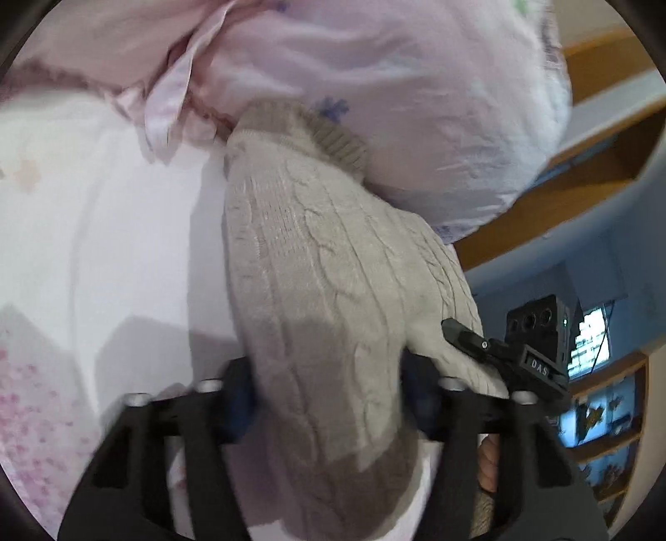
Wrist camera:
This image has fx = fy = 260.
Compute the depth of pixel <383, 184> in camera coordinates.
19.3 centimetres
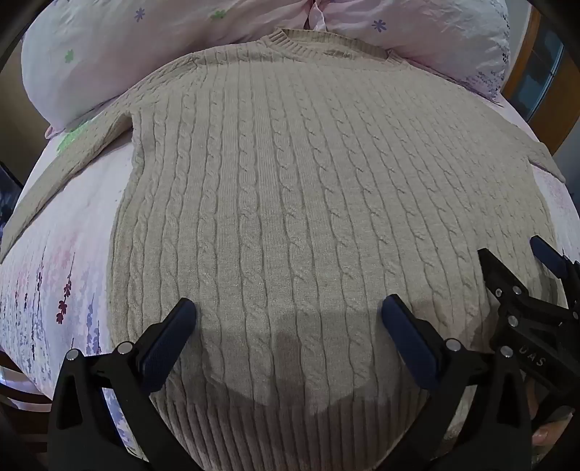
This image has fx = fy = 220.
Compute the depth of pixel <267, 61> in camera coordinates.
21.3 centimetres
